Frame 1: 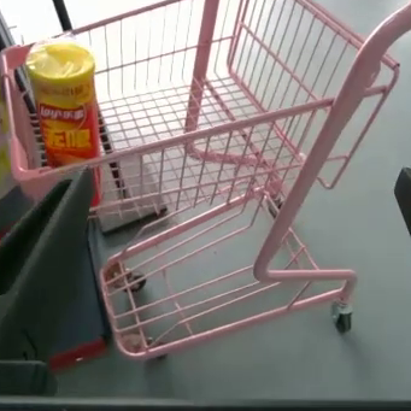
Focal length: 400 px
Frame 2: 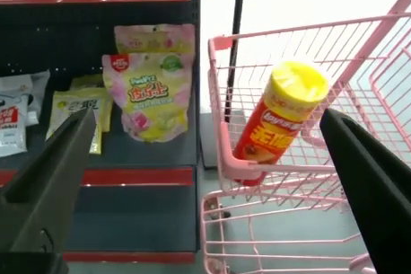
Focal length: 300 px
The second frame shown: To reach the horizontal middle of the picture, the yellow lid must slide left.
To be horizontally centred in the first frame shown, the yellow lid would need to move right.
